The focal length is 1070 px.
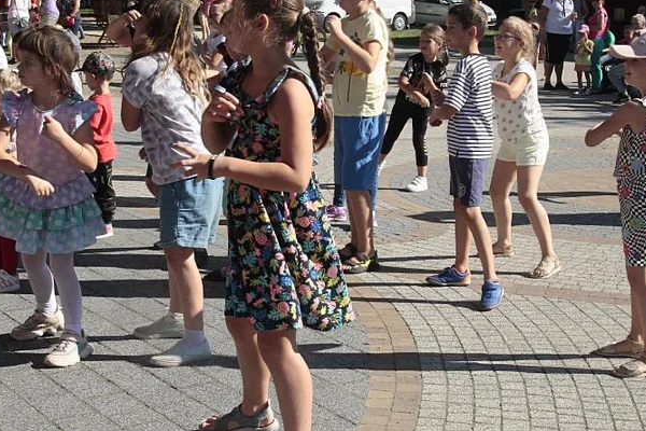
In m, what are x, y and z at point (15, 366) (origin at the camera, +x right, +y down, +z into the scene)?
(-1.50, 0.74, 5.32)

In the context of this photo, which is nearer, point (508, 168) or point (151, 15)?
point (151, 15)

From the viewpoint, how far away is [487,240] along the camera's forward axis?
6.39 metres

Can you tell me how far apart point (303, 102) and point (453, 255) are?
14.0 feet

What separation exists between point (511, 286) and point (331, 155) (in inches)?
215

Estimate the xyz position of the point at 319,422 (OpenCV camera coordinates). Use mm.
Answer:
(-15, 900, 4701)

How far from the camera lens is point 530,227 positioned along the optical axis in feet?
28.9

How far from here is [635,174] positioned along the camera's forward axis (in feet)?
17.5

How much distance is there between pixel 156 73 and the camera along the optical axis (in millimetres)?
5493

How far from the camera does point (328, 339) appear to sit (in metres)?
5.88

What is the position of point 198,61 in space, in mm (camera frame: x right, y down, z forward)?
(-673, -832, 5798)

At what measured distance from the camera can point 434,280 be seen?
6956 millimetres

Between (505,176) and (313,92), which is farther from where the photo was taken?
(505,176)

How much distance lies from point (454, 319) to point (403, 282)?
0.86m

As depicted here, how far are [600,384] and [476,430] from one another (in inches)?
35.7

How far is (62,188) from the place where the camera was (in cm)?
535

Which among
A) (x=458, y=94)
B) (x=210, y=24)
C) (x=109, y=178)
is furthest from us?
(x=210, y=24)

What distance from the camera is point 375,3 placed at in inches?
291

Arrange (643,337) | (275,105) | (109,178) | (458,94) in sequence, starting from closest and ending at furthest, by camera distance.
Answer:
(275,105) < (643,337) < (458,94) < (109,178)

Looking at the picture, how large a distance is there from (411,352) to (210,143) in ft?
7.10

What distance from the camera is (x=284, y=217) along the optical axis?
3871mm

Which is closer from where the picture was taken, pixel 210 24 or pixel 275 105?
pixel 275 105

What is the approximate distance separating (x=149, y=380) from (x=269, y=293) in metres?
1.55
